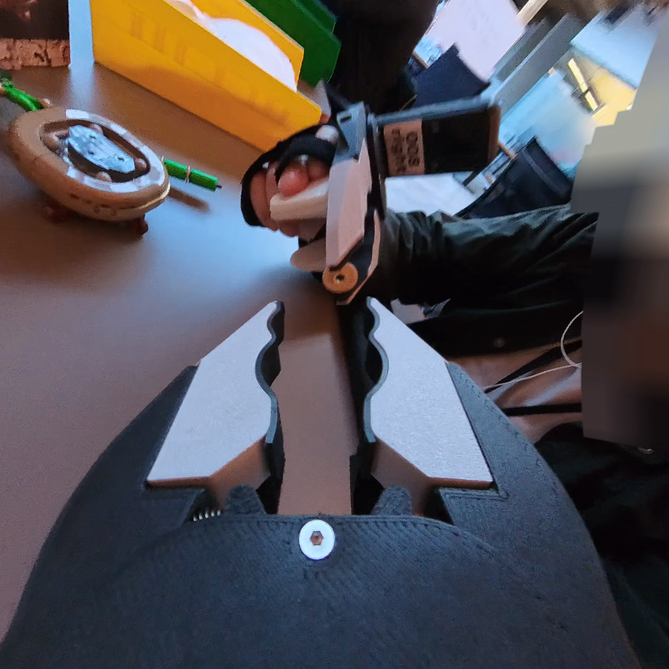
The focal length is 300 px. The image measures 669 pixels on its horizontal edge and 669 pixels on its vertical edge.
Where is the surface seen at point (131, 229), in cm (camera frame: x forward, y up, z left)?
(27.4, 9.9, 18.9)

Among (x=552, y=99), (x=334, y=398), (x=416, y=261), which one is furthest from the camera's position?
(x=552, y=99)

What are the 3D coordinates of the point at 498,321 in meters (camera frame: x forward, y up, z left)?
(0.404, 0.019, -0.217)

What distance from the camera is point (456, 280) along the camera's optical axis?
46.2 centimetres

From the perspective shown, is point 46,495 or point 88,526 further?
point 46,495

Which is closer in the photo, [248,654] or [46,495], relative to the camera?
[248,654]

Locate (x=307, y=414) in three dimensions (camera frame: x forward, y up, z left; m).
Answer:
(0.296, -0.078, 0.027)

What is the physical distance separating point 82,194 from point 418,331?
17.32 inches

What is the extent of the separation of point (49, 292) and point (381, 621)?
0.926 feet

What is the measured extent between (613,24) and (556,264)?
281.90 inches

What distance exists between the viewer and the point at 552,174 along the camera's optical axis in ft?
4.89

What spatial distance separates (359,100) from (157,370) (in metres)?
1.09

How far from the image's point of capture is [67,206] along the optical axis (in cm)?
22.0

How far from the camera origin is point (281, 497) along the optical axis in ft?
0.80

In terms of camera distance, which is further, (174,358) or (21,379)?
(174,358)

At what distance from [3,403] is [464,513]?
0.813ft

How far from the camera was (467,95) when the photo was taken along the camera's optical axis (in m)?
1.04

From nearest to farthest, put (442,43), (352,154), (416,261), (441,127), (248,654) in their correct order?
1. (248,654)
2. (352,154)
3. (441,127)
4. (416,261)
5. (442,43)

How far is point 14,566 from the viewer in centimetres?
14.9

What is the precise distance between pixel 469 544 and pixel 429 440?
0.075 feet

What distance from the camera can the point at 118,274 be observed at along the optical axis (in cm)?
24.9

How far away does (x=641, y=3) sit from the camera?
4242 millimetres

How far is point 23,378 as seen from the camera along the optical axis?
0.18m
